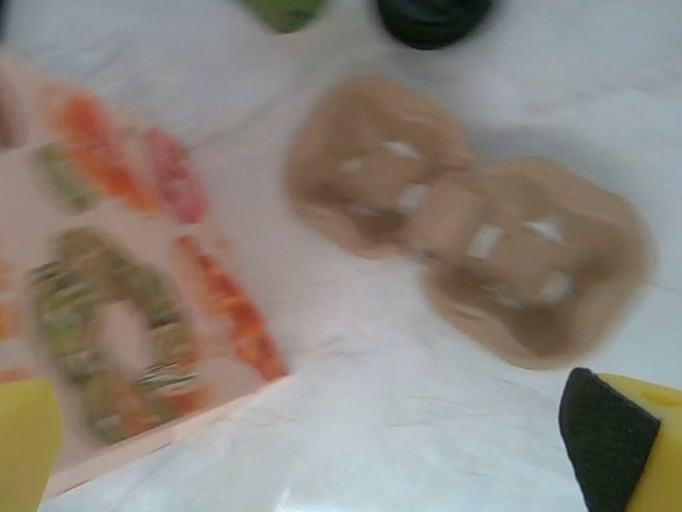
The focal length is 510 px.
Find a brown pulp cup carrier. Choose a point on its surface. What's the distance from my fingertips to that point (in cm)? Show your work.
Where the fingertips would meet: at (312, 403), depth ≈ 9.3 cm
Brown pulp cup carrier: at (534, 255), depth ≈ 31.2 cm
Ahead = object depth - fingertip depth = 31.2 - 9.3 = 21.9 cm
Right of the fingertips ≈ 14.0 cm
Down from the fingertips ≈ -0.8 cm
Straight-line distance = sqrt(ahead^2 + right^2 + down^2) = sqrt(21.9^2 + 14.0^2 + (-0.8)^2) = 26.0 cm
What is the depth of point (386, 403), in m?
0.332
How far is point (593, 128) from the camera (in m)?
0.316
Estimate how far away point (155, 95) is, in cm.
43.6
